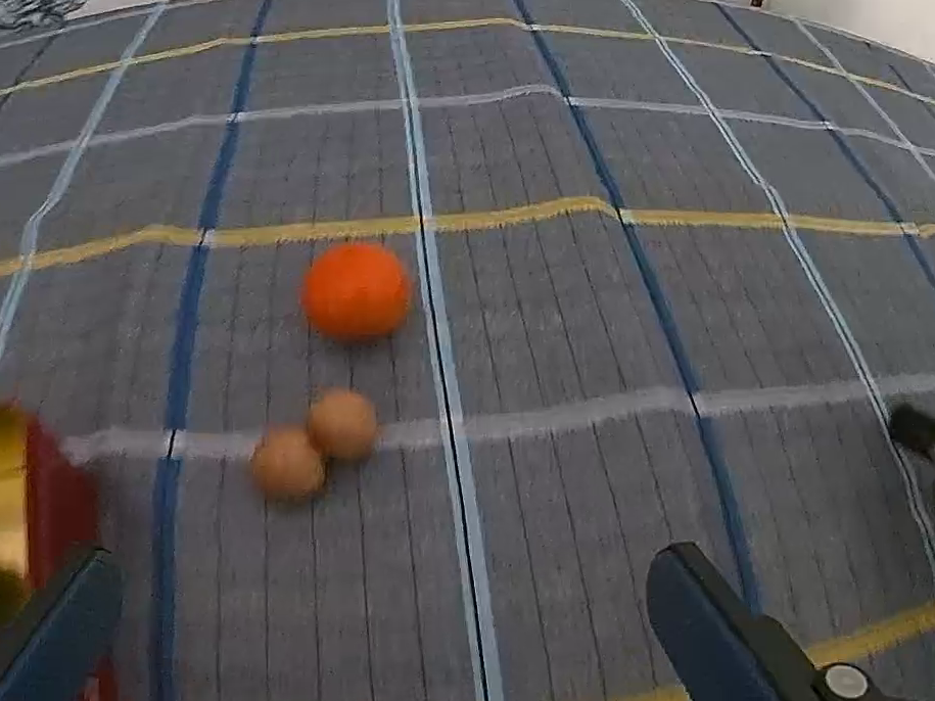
- Could you tell me the width of the orange at (x=358, y=288) (inches)?
- It's about 1.6 inches across.
